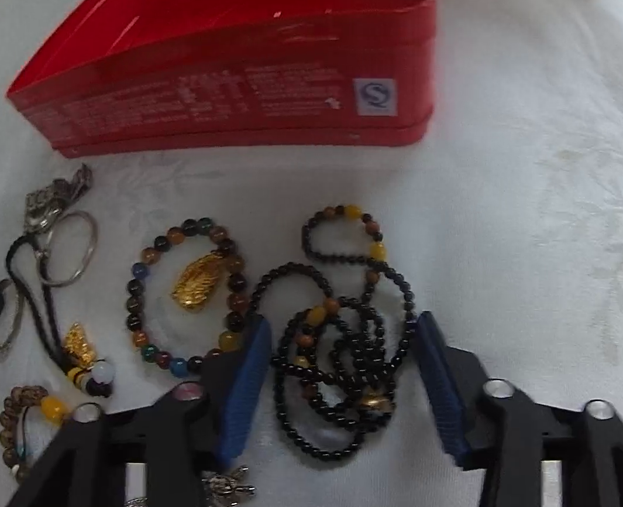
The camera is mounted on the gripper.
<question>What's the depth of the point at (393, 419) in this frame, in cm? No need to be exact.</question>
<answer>11</answer>
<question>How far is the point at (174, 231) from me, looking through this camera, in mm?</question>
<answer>152</answer>
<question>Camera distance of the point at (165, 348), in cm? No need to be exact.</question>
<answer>14</answer>
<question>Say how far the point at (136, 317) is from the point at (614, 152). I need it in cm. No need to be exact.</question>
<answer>23</answer>
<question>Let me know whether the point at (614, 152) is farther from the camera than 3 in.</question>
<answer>yes</answer>
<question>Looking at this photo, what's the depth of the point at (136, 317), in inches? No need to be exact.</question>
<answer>5</answer>
